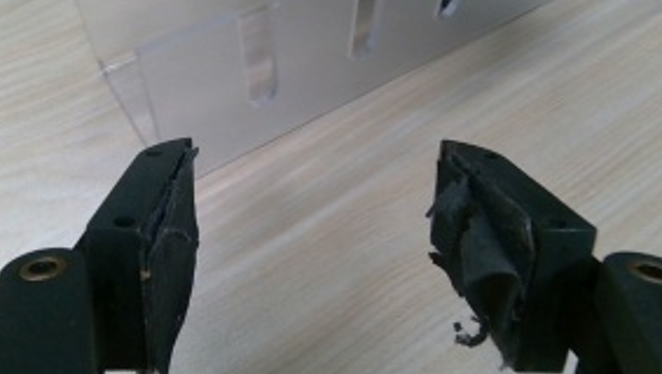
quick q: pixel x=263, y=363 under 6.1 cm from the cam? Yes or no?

No

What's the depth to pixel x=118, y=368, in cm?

~7.5 cm

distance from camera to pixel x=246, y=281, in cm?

~16.0 cm

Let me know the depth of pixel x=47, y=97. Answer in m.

~0.185 m

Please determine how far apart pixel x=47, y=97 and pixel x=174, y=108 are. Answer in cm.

~8.7 cm

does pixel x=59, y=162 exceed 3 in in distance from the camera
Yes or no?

Yes

